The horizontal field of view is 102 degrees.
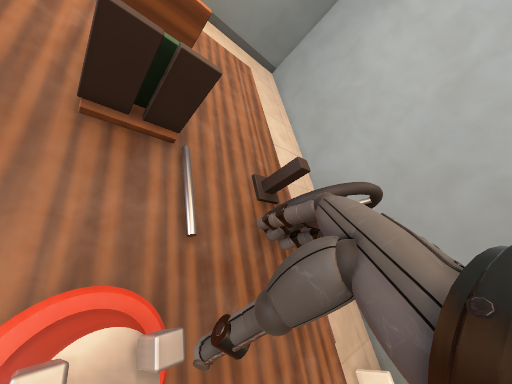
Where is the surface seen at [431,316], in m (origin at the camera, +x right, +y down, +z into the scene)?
(0.040, 0.028, 0.047)

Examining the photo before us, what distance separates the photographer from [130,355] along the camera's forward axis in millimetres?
118

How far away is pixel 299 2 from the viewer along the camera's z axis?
292.3 centimetres

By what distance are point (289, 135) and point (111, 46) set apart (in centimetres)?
293.2

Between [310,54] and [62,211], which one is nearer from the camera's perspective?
[62,211]

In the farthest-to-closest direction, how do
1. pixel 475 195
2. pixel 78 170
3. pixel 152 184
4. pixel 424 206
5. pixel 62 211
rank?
pixel 424 206 > pixel 475 195 > pixel 152 184 > pixel 78 170 > pixel 62 211

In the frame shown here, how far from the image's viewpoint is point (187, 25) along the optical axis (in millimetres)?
371

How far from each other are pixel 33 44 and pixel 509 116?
268.9 centimetres

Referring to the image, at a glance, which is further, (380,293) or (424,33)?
(424,33)

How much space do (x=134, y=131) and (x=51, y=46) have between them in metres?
0.17

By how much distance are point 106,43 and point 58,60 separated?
14.3 cm

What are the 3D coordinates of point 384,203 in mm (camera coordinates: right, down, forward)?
(1328, 119, 2152)

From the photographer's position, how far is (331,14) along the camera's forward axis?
3.04 meters

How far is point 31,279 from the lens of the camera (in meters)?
0.20

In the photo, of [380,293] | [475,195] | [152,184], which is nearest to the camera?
[380,293]

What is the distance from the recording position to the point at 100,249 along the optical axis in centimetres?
24.5

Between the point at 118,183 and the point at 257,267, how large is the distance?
0.27 meters

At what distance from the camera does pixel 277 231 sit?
18.1 centimetres

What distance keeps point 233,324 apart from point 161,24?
0.47 meters

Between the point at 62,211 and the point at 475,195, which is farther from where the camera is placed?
the point at 475,195

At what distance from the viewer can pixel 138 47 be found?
0.26 metres

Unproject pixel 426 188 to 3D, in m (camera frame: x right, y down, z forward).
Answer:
(1.577, -0.032, 1.926)

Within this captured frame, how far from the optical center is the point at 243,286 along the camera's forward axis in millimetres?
357
